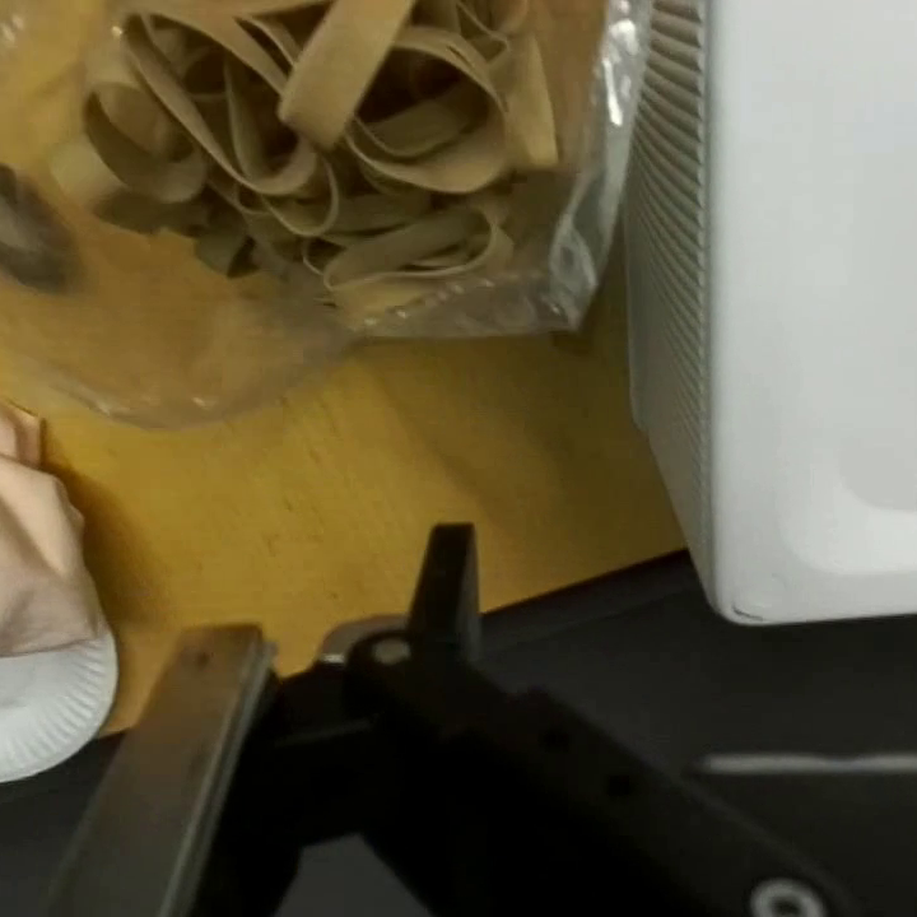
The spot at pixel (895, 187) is 0.155 meters above the table.
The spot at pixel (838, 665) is 0.016 meters above the table.
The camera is 0.420 meters above the table.
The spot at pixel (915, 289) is 0.155 meters above the table.
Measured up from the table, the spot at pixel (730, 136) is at 0.156 meters.
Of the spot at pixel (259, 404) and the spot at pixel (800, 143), the spot at pixel (800, 143) is higher.
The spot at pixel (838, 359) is 0.156 meters above the table.
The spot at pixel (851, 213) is 0.155 meters above the table.
